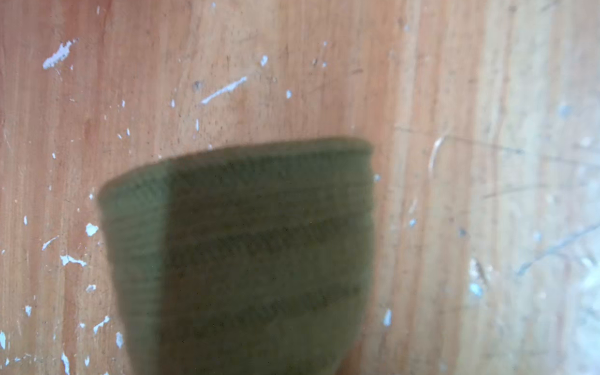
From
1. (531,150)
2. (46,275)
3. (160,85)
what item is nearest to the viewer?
(531,150)

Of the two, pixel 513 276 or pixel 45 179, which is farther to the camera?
pixel 45 179

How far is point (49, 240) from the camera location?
0.526 ft

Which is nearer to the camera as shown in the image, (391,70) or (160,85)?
(391,70)

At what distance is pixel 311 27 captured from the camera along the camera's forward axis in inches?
4.10

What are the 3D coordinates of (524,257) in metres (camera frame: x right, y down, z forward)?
(0.050, 0.015, 0.083)

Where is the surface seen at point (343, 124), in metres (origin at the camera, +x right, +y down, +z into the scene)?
(0.012, -0.017, 0.100)

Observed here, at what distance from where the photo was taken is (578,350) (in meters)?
0.079

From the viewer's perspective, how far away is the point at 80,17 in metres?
0.151

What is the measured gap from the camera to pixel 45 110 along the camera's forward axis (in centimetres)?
16.3

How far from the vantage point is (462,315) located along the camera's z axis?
0.285ft

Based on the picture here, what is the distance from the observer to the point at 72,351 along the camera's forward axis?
0.150 meters

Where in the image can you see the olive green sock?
(242, 276)

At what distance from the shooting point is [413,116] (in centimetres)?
9.3

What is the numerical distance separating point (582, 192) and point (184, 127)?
115 millimetres

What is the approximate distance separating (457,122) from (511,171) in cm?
1.6

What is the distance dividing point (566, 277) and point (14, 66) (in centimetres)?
26.8
